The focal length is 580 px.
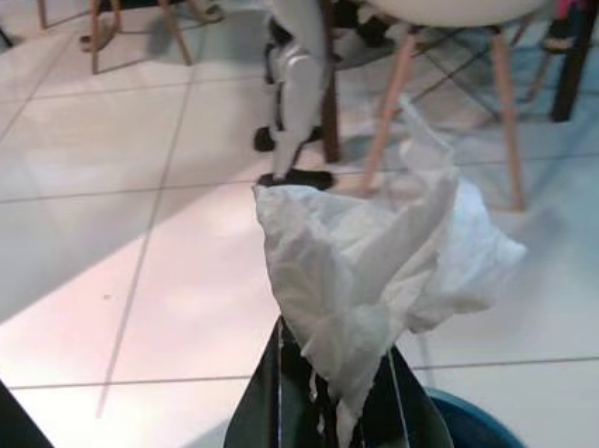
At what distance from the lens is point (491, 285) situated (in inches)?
3.22

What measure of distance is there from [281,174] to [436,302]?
1197mm

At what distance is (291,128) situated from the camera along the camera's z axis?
3.846 feet

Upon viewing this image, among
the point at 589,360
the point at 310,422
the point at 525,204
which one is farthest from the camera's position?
the point at 525,204

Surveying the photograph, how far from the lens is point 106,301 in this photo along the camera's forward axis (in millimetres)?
1108

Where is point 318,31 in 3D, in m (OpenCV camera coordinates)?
(0.035, -0.355, 1.059)

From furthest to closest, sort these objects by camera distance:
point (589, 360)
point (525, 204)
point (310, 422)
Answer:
point (525, 204) → point (589, 360) → point (310, 422)

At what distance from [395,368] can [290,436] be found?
18mm

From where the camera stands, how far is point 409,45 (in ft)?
3.593

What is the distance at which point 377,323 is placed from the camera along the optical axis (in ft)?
0.248

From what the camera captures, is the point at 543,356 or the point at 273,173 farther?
the point at 273,173

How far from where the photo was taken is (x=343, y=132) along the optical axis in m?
1.439

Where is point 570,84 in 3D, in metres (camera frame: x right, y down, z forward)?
(0.618, -0.319, 1.336)

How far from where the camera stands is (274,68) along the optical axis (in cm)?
119.5

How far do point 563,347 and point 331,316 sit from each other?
3.228ft

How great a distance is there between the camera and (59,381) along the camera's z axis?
0.988 meters

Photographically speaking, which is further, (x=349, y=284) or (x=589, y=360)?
(x=589, y=360)

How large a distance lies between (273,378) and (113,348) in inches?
40.18

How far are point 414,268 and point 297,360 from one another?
0.067ft

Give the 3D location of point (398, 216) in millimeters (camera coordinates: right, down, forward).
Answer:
(13, -1, 78)

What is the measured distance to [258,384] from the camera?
0.082m

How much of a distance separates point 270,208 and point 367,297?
0.070 feet

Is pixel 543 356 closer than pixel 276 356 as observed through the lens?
No
